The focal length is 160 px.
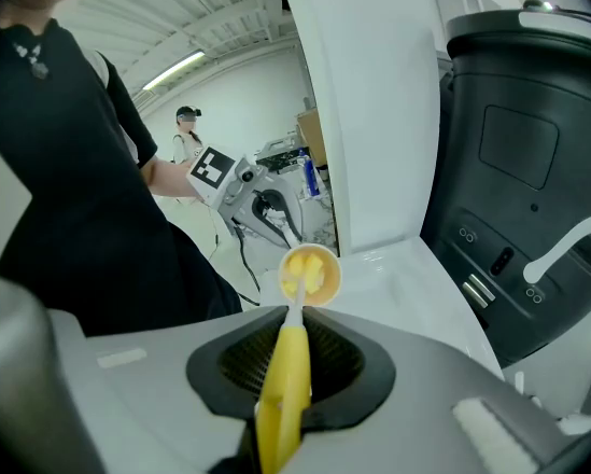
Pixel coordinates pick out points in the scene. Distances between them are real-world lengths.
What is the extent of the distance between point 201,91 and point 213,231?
3.23m

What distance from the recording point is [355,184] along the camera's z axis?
333 mm

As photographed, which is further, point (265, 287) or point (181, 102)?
point (181, 102)

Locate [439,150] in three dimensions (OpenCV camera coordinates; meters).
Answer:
(0.401, -0.235, 0.322)

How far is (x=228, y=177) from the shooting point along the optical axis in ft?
0.69

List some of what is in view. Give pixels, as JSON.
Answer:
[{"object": "brush", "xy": [285, 379]}, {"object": "cup", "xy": [310, 276]}, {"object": "person", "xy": [187, 131]}, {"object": "white curved faucet", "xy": [566, 242]}, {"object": "dark grey machine", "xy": [531, 138]}]

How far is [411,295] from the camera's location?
0.32 m

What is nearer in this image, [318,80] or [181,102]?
[318,80]

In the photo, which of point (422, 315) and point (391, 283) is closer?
point (422, 315)

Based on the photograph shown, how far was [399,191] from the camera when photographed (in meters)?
0.35

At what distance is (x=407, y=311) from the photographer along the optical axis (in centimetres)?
31.0

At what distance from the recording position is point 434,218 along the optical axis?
42.7 centimetres

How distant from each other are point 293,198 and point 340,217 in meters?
0.33

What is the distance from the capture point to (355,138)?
0.879 ft

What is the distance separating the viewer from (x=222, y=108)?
2.77 m

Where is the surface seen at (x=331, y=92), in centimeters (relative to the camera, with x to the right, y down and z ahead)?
(6.5, -26.2, 22.7)

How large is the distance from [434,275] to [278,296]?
15.48 inches

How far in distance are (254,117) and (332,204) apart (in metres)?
3.46
